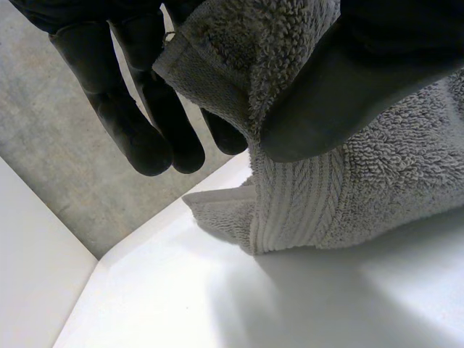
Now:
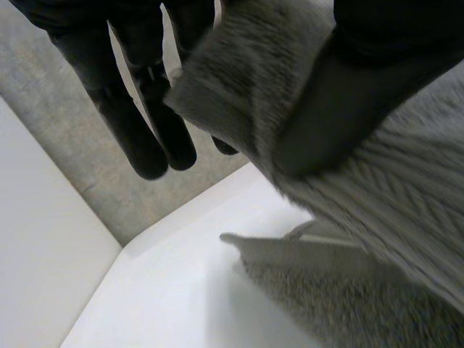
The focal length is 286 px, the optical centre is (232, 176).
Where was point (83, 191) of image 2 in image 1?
[58, 212]
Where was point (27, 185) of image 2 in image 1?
[11, 210]
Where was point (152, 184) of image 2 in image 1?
[123, 201]
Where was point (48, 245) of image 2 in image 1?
[34, 260]
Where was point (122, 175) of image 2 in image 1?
[95, 195]
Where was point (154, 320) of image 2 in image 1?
[137, 300]
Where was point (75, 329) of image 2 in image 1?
[67, 326]
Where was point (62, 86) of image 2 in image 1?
[36, 120]
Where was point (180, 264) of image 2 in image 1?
[153, 262]
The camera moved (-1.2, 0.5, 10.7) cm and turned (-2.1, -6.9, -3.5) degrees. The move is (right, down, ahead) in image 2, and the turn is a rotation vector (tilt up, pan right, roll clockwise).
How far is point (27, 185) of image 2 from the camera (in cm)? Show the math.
In image 1: (11, 210)
Lens distortion: small
With the camera's turn undone = (11, 210) rotated by (2.1, 6.9, 3.5) degrees = (61, 186)
Disparity in x = 61 - 27 = 34 px
Pixels from centre = 61 - 232 = -171 px
Depth = (focal length * move right - pixels from centre * move ahead) / disparity = (286 * (-1.2) - (-171) * 10.7) / 34 = (-343.2 - (-1829.7)) / 34 = 1486.5 / 34 = 43.7 cm
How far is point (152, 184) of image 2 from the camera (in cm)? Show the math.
In image 1: (123, 201)
Lens distortion: small
With the camera's turn undone = (123, 201) rotated by (2.1, 6.9, 3.5) degrees = (160, 184)
Disparity in x = 160 - 152 = 8 px, too small to triangulate
Depth ≈ 57.8 cm
